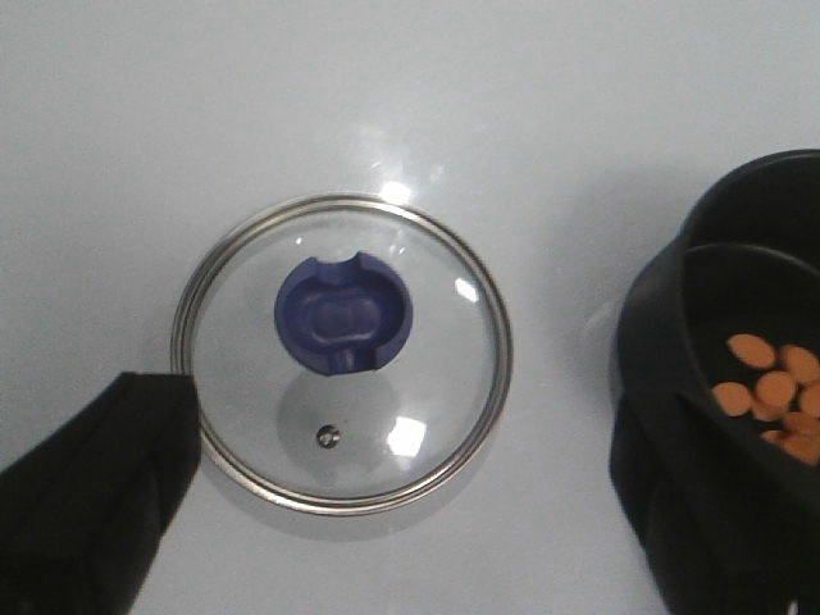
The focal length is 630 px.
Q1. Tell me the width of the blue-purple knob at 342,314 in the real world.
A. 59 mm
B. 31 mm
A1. A

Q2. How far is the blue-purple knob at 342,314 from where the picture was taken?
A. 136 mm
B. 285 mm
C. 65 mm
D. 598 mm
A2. B

